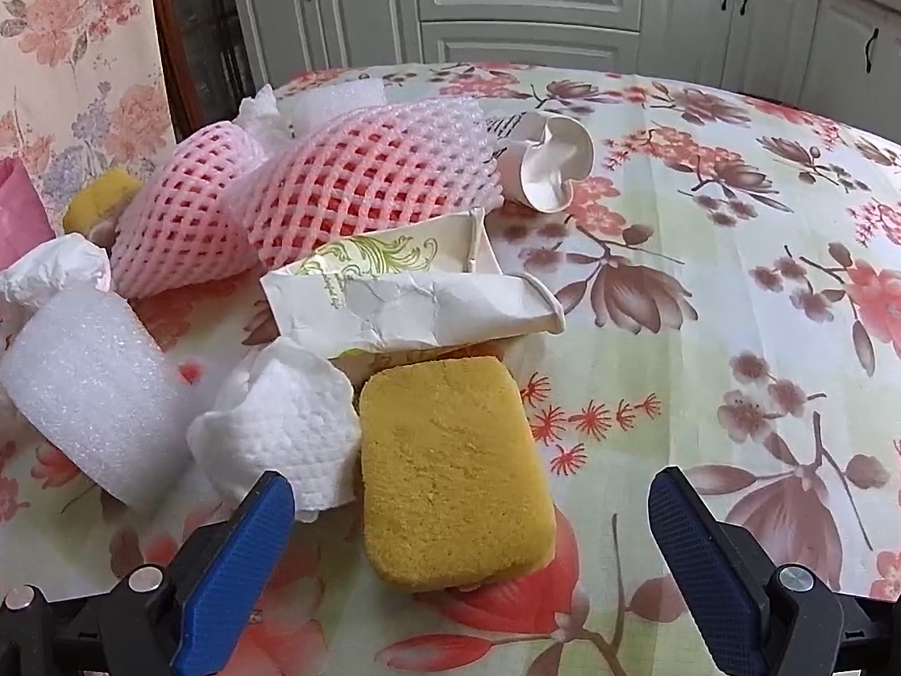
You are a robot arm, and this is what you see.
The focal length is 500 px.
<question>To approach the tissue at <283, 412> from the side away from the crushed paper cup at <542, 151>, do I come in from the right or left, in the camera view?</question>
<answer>Left</answer>
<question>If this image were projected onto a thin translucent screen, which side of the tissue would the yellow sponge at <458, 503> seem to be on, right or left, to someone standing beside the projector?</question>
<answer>Right</answer>
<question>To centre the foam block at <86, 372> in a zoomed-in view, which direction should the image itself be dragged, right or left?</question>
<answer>Right</answer>
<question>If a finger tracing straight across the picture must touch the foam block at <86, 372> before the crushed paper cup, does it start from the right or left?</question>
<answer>Left</answer>
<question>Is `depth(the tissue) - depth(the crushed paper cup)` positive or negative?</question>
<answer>Negative</answer>
